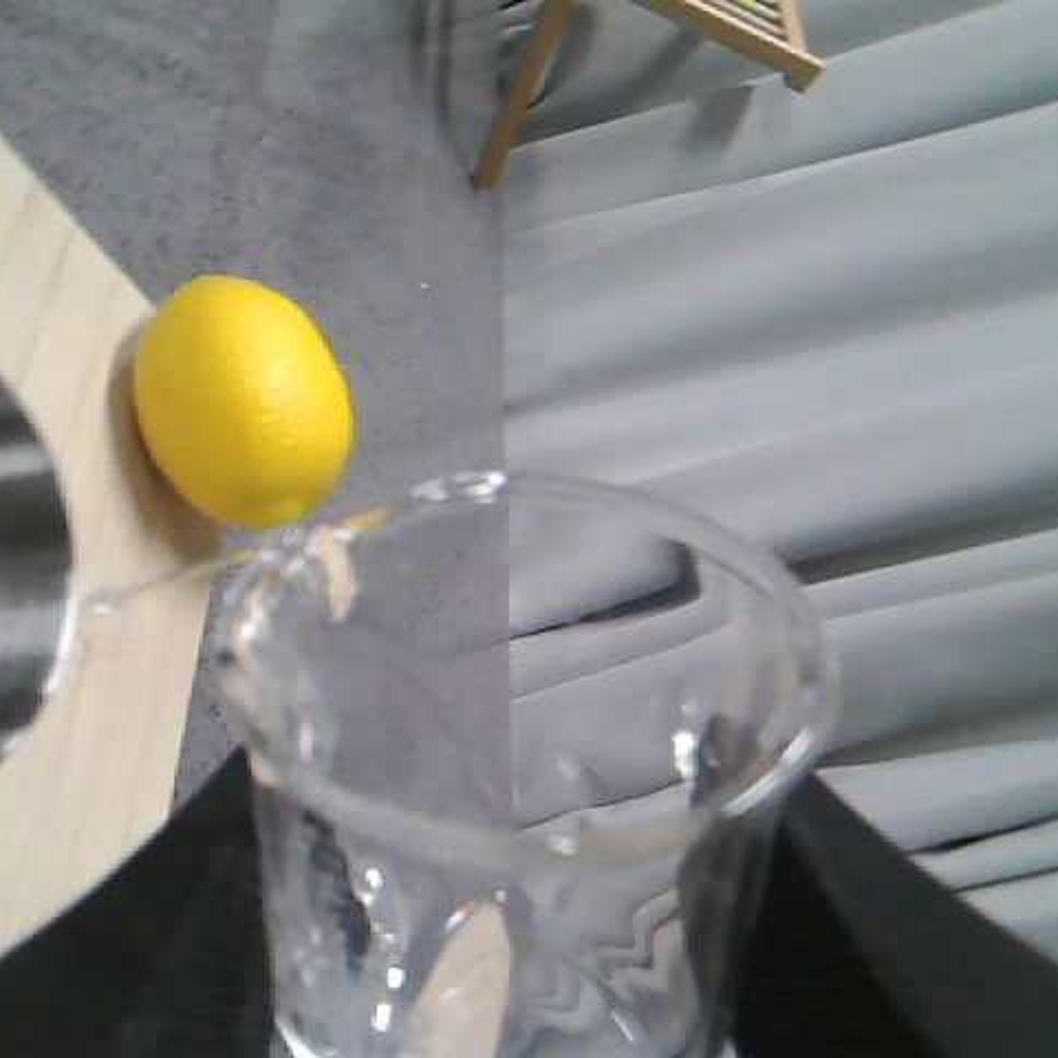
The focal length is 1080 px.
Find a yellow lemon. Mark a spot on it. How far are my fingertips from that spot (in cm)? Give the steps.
Where the fingertips would meet: at (523, 798), depth ~ 11.7 cm
Yellow lemon: at (236, 380), depth ~ 32.7 cm
Ahead = object depth - fingertip depth = 32.7 - 11.7 = 21.0 cm
Right of the fingertips ~ -8.5 cm
Down from the fingertips ~ -7.0 cm
Distance = sqrt(ahead**2 + right**2 + down**2) = sqrt(21.0**2 + (-8.5)**2 + (-7.0)**2) = 23.7 cm
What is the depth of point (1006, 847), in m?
0.525
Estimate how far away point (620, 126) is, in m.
0.914
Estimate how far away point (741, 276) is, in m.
0.782
